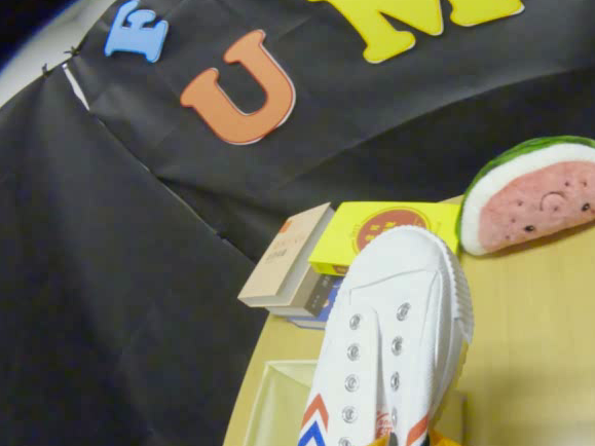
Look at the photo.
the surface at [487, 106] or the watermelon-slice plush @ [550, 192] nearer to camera The watermelon-slice plush @ [550, 192].
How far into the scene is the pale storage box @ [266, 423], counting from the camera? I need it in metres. 0.318 m.
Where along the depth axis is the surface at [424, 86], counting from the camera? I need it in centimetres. 62.4 cm.
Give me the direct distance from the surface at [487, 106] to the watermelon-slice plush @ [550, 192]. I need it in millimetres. 329 mm.
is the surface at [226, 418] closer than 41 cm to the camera No.
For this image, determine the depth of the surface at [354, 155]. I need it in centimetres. 80.2 cm.
